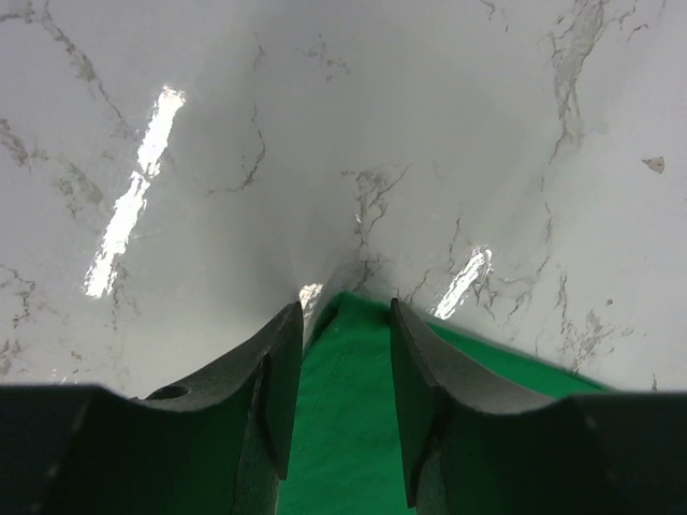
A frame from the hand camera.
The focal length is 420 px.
Looking at this photo, is pixel (588,424) or pixel (520,90) farther from where the picture was taken?

Pixel (520,90).

Distance, pixel (139,235) to pixel (186,117)? I need it in centimetres.

~3.9 centimeters.

Pixel (634,166) is less than 22 centimeters from camera, true?

Yes.

